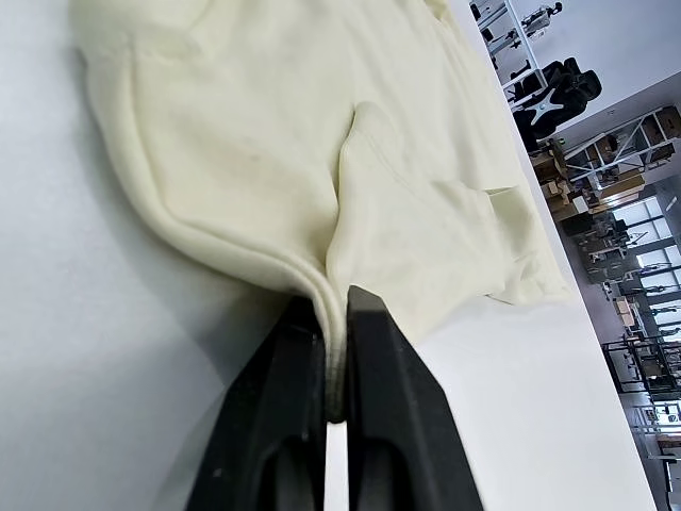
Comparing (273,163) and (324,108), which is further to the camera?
(324,108)

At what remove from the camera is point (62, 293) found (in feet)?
0.21

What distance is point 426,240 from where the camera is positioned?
147 mm

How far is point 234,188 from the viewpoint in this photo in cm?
8.1

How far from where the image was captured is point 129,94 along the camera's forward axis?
0.07 m

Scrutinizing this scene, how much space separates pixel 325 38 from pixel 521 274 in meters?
0.21

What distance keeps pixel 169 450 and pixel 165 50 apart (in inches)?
3.65

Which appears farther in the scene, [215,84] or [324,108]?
[324,108]

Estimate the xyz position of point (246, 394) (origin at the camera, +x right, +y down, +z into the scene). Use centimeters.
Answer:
(-1.7, 2.2, 6.0)

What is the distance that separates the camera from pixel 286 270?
0.244ft

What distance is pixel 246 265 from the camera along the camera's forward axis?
0.07 metres

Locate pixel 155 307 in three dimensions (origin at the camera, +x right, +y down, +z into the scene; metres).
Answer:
(-0.040, 0.007, 0.071)

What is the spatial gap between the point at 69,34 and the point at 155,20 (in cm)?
2.0

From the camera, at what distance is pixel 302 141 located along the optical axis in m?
0.11

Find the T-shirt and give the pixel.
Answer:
(277, 128)

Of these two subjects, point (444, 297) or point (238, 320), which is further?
point (444, 297)

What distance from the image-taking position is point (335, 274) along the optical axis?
0.09m

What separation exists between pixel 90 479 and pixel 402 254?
0.356ft
